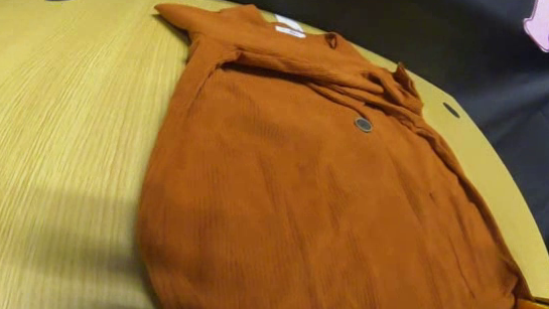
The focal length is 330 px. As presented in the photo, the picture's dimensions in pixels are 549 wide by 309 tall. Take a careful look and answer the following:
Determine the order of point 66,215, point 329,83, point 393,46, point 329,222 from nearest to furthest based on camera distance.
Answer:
point 66,215 → point 329,222 → point 329,83 → point 393,46

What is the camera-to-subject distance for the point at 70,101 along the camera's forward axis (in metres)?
0.21

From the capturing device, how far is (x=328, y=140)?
0.986 feet

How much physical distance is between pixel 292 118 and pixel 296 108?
0.03 m

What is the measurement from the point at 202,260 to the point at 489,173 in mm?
630

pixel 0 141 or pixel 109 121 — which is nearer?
pixel 0 141

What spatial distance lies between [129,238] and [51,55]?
237 mm

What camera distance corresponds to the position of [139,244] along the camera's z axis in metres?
0.15

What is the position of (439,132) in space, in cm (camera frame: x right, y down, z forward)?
(30.4, -6.3, 54.3)

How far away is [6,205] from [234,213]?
138 millimetres

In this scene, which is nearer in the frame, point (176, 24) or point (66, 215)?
point (66, 215)

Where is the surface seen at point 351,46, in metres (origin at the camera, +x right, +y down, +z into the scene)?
(0.139, -0.221, 0.535)

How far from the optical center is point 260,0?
591 millimetres

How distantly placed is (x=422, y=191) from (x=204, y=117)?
0.753 feet

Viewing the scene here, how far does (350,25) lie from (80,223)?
67.3 centimetres

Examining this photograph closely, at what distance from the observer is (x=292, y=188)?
23.2 cm

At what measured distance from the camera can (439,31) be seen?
0.66m

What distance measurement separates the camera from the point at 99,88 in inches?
9.27

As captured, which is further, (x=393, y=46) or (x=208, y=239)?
(x=393, y=46)

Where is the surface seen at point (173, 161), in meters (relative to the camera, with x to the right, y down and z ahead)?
(-0.064, 0.004, 0.201)

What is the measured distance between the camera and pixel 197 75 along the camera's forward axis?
0.917 ft

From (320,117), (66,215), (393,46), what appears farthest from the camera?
(393,46)

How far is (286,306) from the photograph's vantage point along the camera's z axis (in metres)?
0.16
